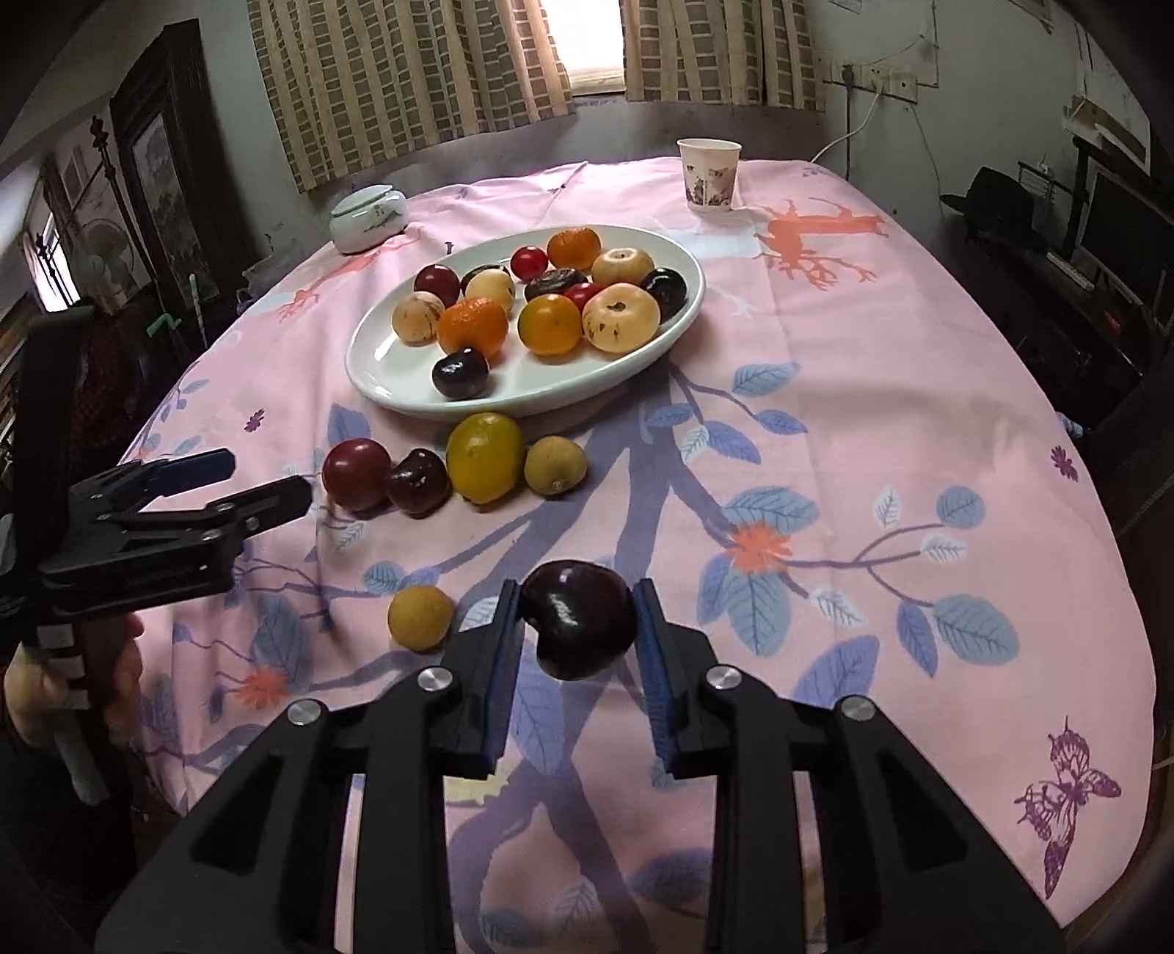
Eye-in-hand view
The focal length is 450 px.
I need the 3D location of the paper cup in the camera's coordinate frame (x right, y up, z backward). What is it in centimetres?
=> (13.8, 33.1, -39.6)
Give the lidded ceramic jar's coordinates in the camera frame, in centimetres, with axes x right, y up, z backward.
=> (-32.6, 39.7, -54.4)
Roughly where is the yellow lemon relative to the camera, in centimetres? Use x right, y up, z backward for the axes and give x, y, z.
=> (-4.3, 1.1, -19.8)
